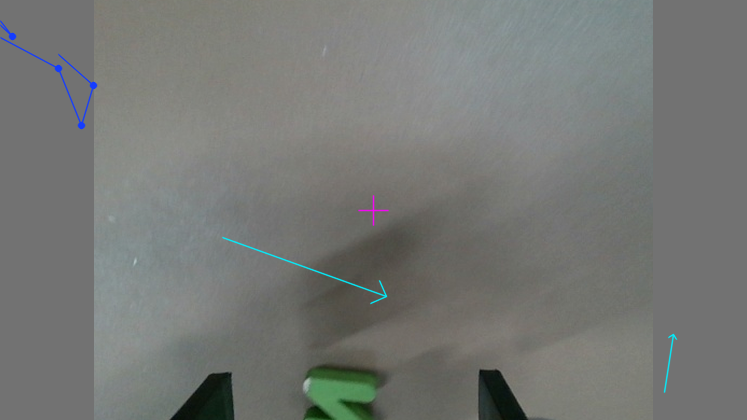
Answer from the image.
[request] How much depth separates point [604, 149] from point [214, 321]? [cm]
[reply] 2.6 cm
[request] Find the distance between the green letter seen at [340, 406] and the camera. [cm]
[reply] 17.7 cm
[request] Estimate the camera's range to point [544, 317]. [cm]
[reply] 17.1 cm
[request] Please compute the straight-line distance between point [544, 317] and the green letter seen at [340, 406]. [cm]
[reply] 9.5 cm
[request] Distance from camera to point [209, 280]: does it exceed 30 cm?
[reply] no
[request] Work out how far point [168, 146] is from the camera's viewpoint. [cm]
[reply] 16.9 cm
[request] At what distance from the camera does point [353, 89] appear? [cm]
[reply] 16.0 cm
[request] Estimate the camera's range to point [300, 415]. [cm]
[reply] 18.9 cm
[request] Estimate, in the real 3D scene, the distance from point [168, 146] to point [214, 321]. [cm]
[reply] 7.6 cm
